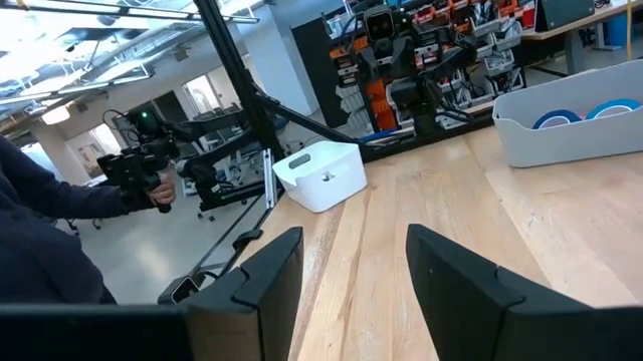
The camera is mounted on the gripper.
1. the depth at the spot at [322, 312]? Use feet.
roughly 1.2 feet
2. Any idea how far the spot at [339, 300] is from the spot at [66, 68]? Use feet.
roughly 17.6 feet
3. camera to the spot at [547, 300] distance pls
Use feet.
roughly 0.2 feet
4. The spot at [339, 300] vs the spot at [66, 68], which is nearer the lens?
the spot at [339, 300]
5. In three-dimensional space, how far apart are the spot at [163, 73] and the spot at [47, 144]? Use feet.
roughly 5.8 feet
